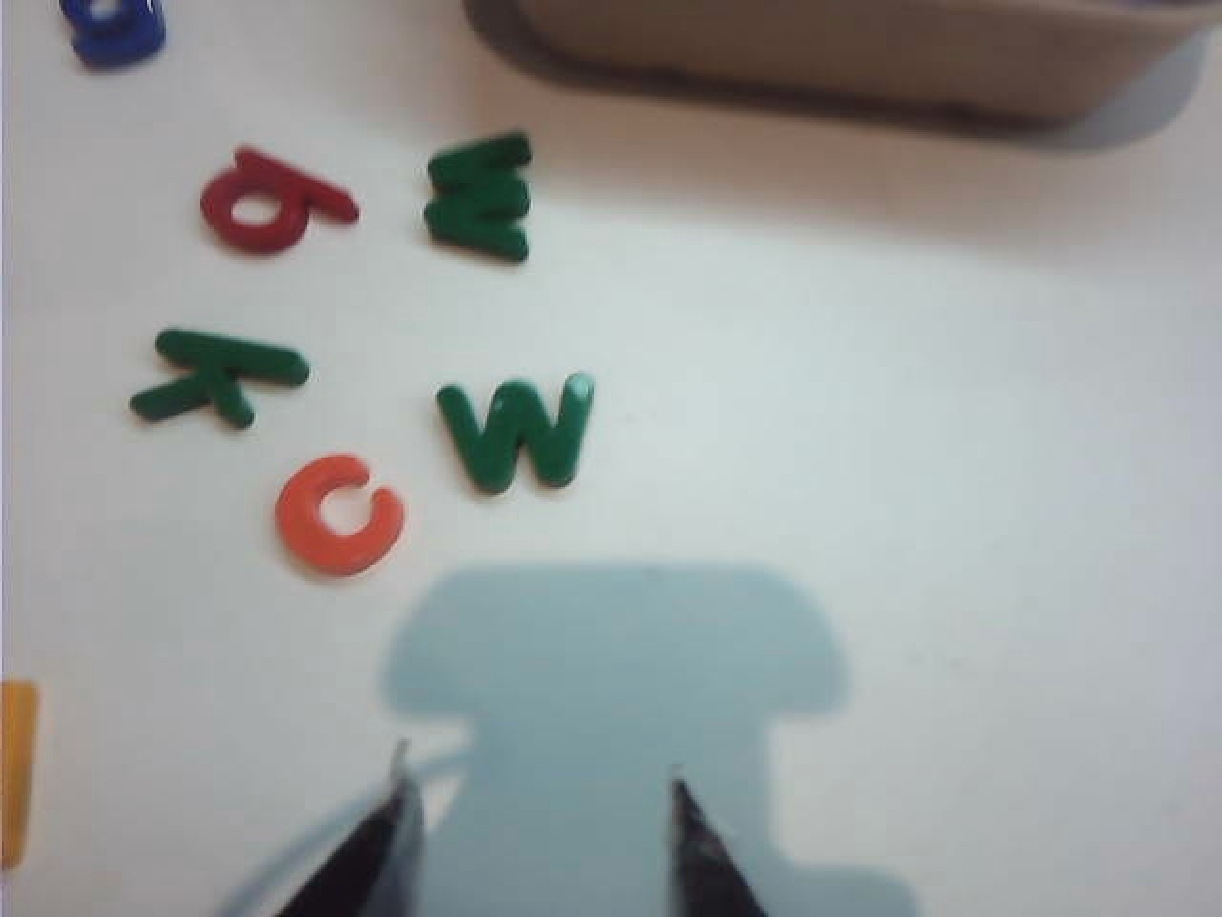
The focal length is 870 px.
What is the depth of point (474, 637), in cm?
16.6
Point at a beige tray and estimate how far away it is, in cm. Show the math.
Pixel: (1020, 58)
Edges: (585, 60), (1156, 60)
Span in pixels = 1156 - 585 = 571 px
Real span ≈ 12.4 cm
Distance = focal length × real span / span in pixels = 870 × 12.4 / 571 = 18.9 cm
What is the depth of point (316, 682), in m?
0.163
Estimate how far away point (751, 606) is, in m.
0.167
